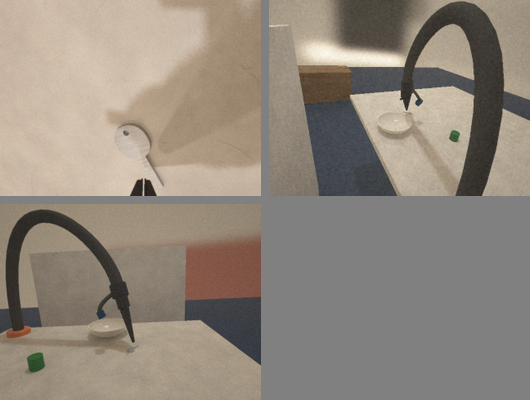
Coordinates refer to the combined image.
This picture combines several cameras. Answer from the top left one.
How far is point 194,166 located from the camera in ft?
0.396

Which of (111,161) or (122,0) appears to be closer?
(122,0)

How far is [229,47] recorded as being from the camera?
0.092 metres

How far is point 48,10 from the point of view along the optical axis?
0.403ft

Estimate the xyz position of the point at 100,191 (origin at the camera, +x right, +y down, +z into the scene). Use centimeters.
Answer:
(-2.3, 7.4, 16.2)

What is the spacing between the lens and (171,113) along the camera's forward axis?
115 mm

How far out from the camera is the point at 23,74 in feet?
0.491

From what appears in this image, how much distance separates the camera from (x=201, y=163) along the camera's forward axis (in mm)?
118

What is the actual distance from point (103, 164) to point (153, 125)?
5.4 centimetres

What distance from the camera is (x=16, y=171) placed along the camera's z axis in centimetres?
19.8

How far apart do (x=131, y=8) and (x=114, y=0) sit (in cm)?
1.1

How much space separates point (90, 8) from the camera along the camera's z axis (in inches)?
4.41

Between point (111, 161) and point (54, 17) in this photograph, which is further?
point (111, 161)

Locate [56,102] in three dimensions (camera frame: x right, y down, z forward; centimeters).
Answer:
(-5.3, 0.4, 14.7)

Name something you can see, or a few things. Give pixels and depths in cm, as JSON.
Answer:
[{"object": "key", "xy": [137, 149], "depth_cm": 12.9}]

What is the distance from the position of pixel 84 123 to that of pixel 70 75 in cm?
3.5

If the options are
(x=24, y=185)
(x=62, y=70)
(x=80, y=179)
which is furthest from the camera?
(x=24, y=185)

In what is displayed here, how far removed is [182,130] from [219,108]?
0.080ft
